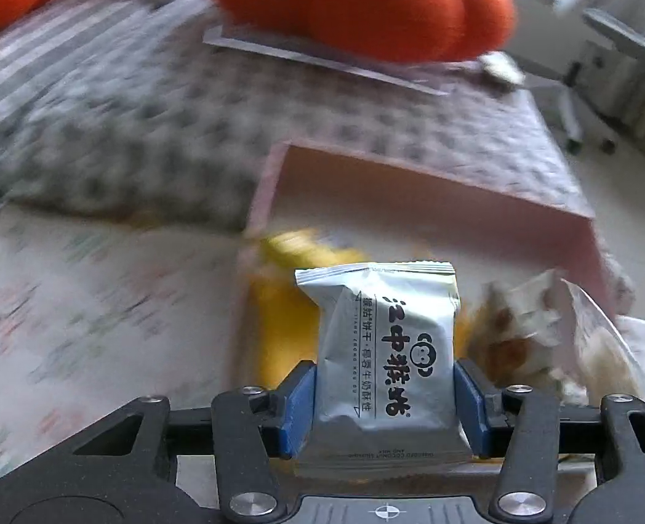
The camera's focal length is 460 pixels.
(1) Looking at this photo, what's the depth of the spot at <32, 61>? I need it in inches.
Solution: approximately 14.1 inches
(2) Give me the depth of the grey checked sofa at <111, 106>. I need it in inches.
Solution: approximately 12.5 inches
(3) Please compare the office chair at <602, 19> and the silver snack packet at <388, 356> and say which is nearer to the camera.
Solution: the silver snack packet
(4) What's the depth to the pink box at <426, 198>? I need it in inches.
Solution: approximately 12.7 inches
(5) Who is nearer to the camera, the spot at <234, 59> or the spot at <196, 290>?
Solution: the spot at <196, 290>
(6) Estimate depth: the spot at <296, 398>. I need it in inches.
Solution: approximately 4.4 inches
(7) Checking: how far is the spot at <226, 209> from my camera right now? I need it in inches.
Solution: approximately 13.3 inches
